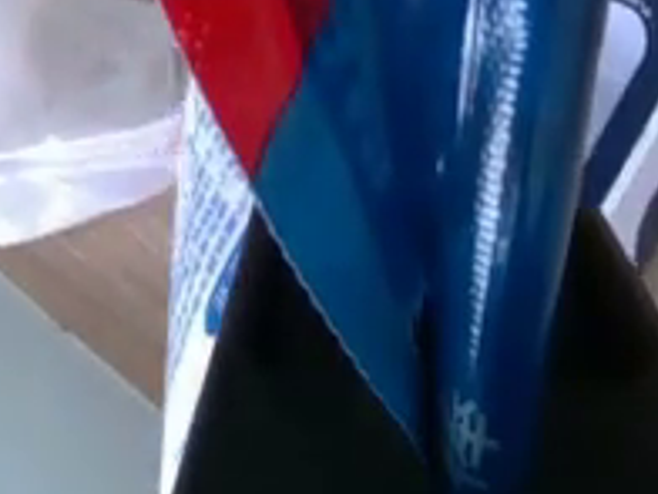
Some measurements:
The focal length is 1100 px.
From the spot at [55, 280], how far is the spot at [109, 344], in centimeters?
Estimated: 4.2 cm.
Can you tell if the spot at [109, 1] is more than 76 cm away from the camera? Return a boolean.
False
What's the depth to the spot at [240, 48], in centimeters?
Roughly 7.4 cm from the viewpoint.
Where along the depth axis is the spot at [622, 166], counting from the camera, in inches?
Roughly 12.6 in from the viewpoint.
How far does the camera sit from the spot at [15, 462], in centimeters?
About 136.9 cm from the camera.
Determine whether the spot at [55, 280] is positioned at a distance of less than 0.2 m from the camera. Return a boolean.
False
